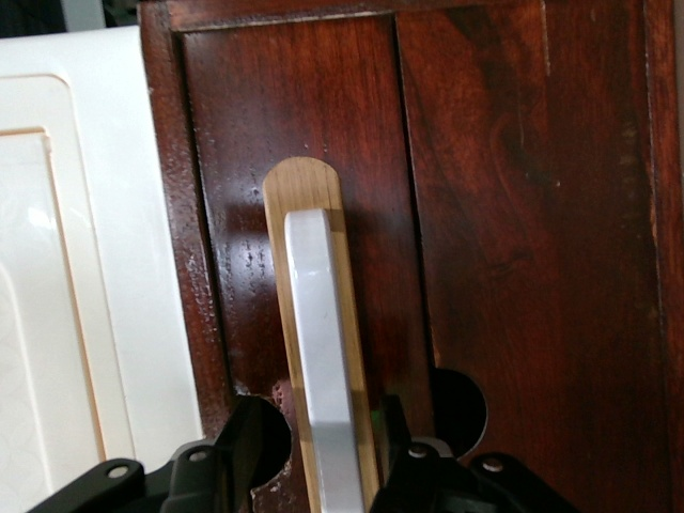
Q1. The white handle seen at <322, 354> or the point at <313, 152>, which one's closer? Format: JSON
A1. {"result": "white handle seen at <322, 354>"}

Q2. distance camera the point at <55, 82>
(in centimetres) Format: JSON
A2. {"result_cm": 15.1}

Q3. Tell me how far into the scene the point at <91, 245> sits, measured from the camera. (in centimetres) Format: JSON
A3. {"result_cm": 15.7}

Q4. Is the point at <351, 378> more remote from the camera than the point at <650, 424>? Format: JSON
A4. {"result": false}

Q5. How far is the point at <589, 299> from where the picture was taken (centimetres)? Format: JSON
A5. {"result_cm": 16.6}

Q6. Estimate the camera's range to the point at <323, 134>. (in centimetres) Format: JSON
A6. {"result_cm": 15.6}

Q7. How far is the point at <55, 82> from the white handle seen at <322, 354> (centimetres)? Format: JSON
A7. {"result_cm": 13.8}

